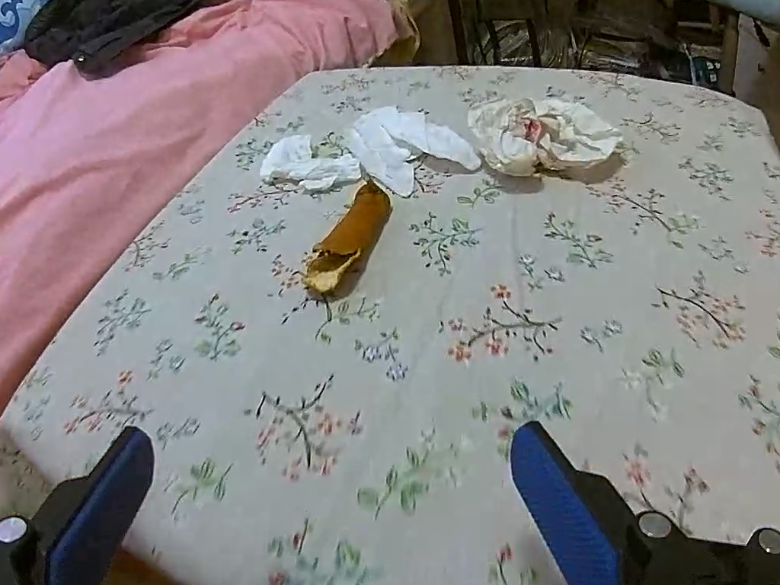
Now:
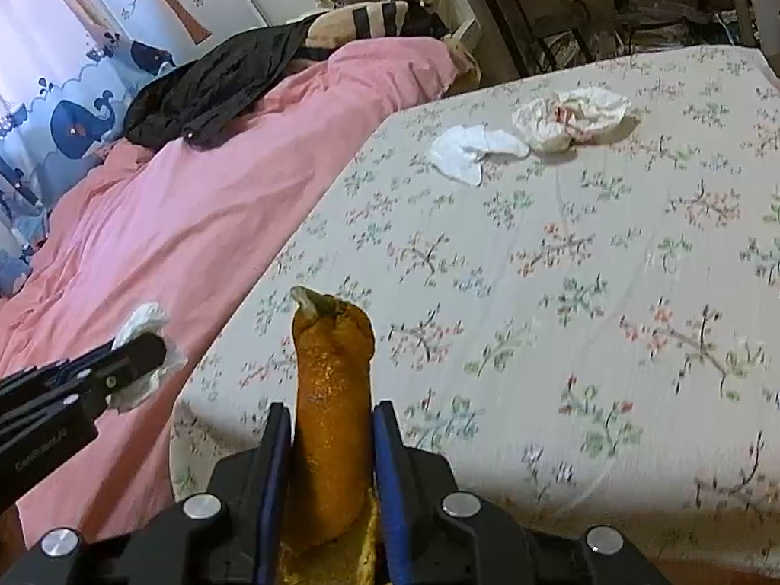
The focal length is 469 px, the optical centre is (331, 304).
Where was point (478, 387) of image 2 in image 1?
[375, 532]
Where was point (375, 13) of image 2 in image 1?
out of view
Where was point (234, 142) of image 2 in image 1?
[126, 74]
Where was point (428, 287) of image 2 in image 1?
[320, 342]
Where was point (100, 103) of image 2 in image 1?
[6, 8]
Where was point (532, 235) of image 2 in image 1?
[474, 296]
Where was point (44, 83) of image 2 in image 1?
out of view
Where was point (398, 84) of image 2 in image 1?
[327, 38]
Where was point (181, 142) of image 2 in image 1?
[70, 65]
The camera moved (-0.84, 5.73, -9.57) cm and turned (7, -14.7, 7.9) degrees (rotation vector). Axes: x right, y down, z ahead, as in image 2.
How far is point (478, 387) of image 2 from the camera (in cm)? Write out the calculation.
Same point in image 1: (375, 532)
Lens distortion: too large to triangulate
Depth by eye: about 23.8 cm
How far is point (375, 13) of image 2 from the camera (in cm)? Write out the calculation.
Same point in image 1: out of view, so can't triangulate
Depth by eye: about 85.5 cm
